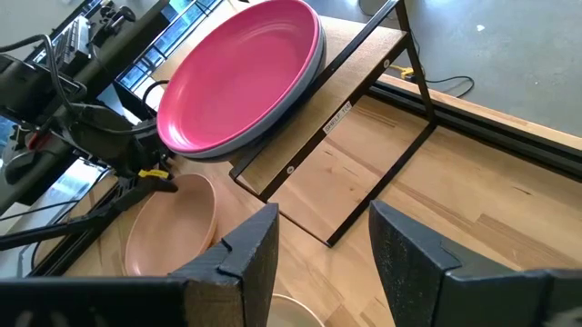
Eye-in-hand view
What distance separates the dark grey plate at pixel (x=310, y=74) from the camera, in centimetres? No need to be exact. Digits only.
24
Can you tell how far the shelf at pixel (x=358, y=77) is from the camera, in centimetres? No need to be exact. Digits only.
26
Depth of point (x=326, y=260) from the viewer, in centimetres? No need to be exact. Digits only.
35
